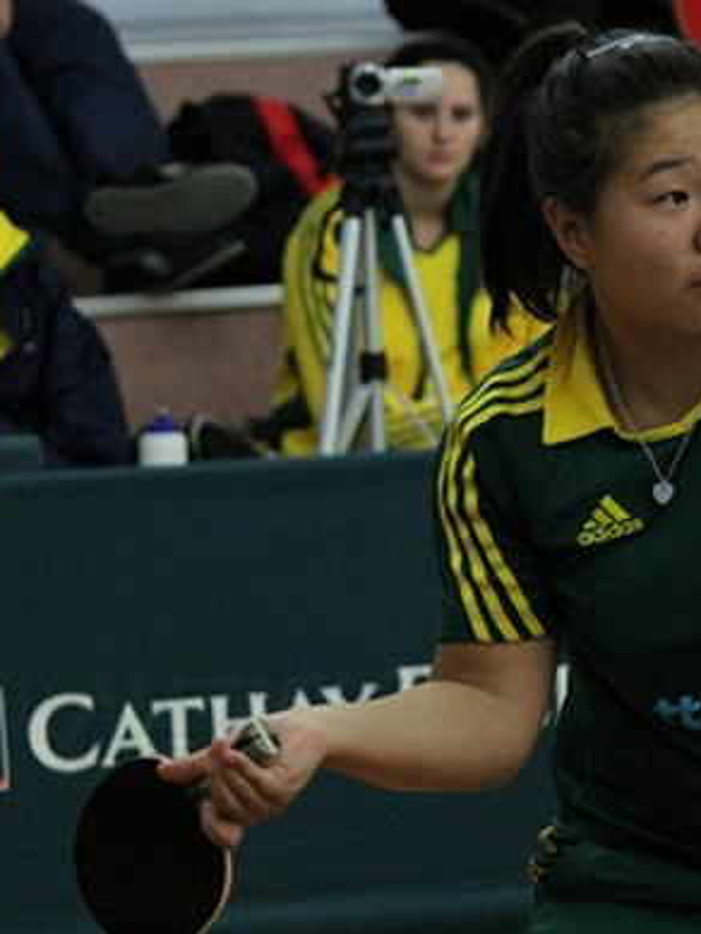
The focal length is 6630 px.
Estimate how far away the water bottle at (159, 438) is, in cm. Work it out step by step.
Edge pixels: (162, 409), (162, 467)
Physical size ≈ 12.2 cm
Size in the image = 467 - 409 = 58 px
Distance = focal length * physical size / size in the image = 6630 * 12.2 / 58 = 1394.6 cm
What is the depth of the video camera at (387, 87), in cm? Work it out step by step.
Edge pixels: (342, 84), (445, 86)
Physical size ≈ 20.9 cm
Size in the image = sqrt((445 - 342)^2 + (86 - 84)^2) = 103 px
Distance = focal length * physical size / size in the image = 6630 * 20.9 / 103 = 1345.3 cm
